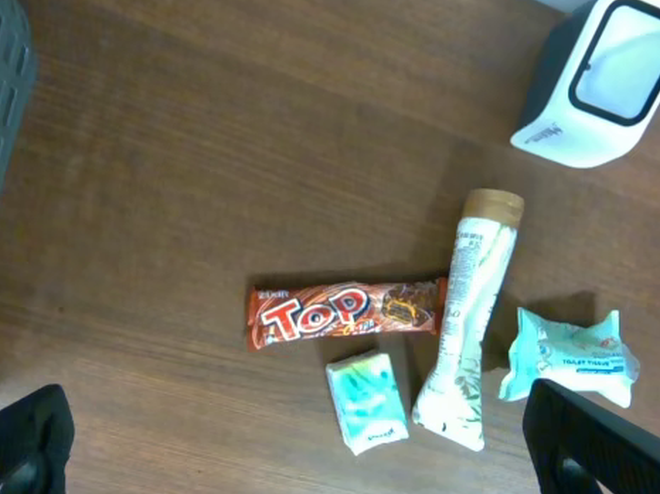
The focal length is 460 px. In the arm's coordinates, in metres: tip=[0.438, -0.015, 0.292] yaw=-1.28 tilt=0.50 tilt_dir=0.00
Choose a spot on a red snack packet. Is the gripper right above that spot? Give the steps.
Red snack packet: pixel (343, 309)
Where the gripper would land: (246, 293)
Offset right in the picture ≈ 0.081 m
Offset up in the picture ≈ -0.013 m
Picture right, in the arm's axes = (cos(yaw), sin(yaw)) = (cos(-1.28), sin(-1.28)) = (0.287, -0.958)
Picture up, in the arm's axes = (-sin(yaw), cos(yaw)) = (0.958, 0.287)
Move = offset right · picture right + offset up · picture up = 0.081 · (0.287, -0.958) + (-0.013) · (0.958, 0.287) = (0.011, -0.081) m
New position = tip + move = (0.438, -0.015) + (0.011, -0.081) = (0.449, -0.096) m
Distance to move = √(0.011² + (-0.081)²) = 0.082 m
Lined up (within 0.02 m)? 0.082 ≥ 0.02, so no
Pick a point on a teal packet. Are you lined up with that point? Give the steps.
Teal packet: pixel (361, 377)
Where the gripper would land: (246, 293)
Offset right in the picture ≈ 0.097 m
Offset up in the picture ≈ -0.070 m
Picture right, in the arm's axes = (cos(yaw), sin(yaw)) = (cos(-1.28), sin(-1.28)) = (0.287, -0.958)
Picture up, in the arm's axes = (-sin(yaw), cos(yaw)) = (0.958, 0.287)
Move = offset right · picture right + offset up · picture up = 0.097 · (0.287, -0.958) + (-0.070) · (0.958, 0.287) = (-0.039, -0.113) m
New position = tip + move = (0.438, -0.015) + (-0.039, -0.113) = (0.399, -0.128) m
Distance to move = √((-0.039)² + (-0.113)²) = 0.120 m
Lined up (within 0.02 m)? 0.120 ≥ 0.02, so no
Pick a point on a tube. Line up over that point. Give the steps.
Tube: pixel (449, 401)
Where the gripper would land: (246, 293)
Offset right in the picture ≈ 0.167 m
Offset up in the picture ≈ -0.088 m
Picture right, in the arm's axes = (cos(yaw), sin(yaw)) = (cos(-1.28), sin(-1.28)) = (0.287, -0.958)
Picture up, in the arm's axes = (-sin(yaw), cos(yaw)) = (0.958, 0.287)
Move = offset right · picture right + offset up · picture up = 0.167 · (0.287, -0.958) + (-0.088) · (0.958, 0.287) = (-0.036, -0.185) m
New position = tip + move = (0.438, -0.015) + (-0.036, -0.185) = (0.402, -0.200) m
Distance to move = √((-0.036)² + (-0.185)²) = 0.188 m
Already lined up (within 0.02 m)? 0.188 ≥ 0.02, so no
